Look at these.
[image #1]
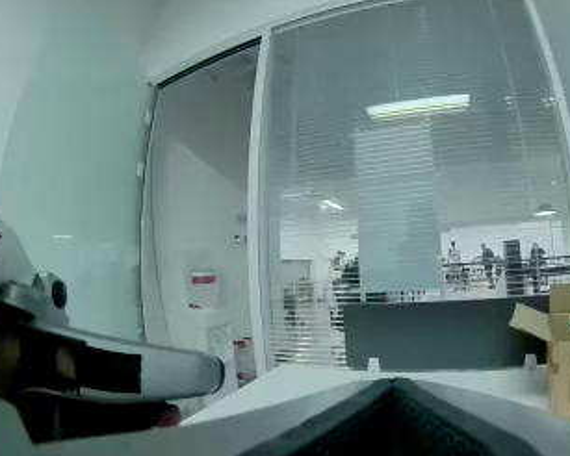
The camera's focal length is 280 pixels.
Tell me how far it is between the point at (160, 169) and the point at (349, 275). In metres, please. approx. 1.846 m
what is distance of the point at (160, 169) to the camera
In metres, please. approx. 2.270 m
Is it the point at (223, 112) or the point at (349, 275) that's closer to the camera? the point at (349, 275)
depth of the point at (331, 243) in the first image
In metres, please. approx. 1.094 m
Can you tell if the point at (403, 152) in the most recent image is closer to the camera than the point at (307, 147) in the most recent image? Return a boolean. true
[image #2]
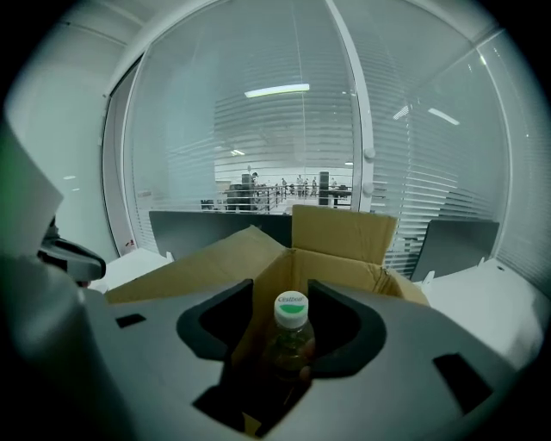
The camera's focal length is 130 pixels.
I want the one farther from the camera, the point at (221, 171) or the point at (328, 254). the point at (221, 171)
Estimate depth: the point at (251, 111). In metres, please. approx. 0.354 m
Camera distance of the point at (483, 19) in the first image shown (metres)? approx. 0.827 m
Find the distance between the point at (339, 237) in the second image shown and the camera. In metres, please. approx. 0.203 m
